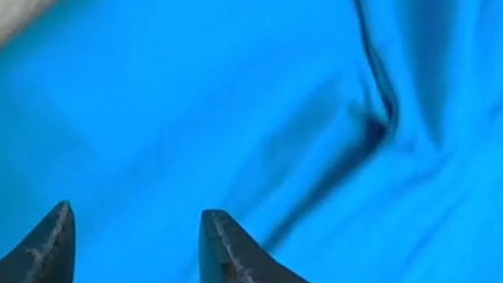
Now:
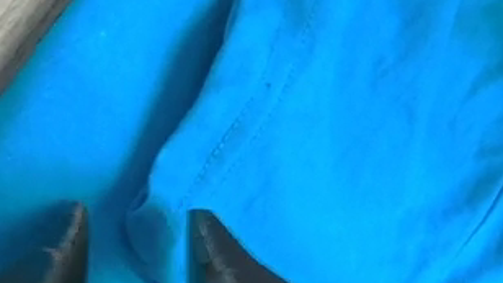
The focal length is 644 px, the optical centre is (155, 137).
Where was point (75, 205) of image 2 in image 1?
moved
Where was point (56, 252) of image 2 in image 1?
on the gripper
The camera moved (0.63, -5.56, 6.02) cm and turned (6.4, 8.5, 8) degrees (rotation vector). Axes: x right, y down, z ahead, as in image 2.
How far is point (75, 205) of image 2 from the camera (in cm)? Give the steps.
Match in image 1: it moved, so can't triangulate
Depth by eye ≈ 14.8 cm
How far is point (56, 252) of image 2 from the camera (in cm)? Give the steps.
Match in image 1: it moves with the camera, so can't triangulate
Depth by eye ≈ 11.2 cm
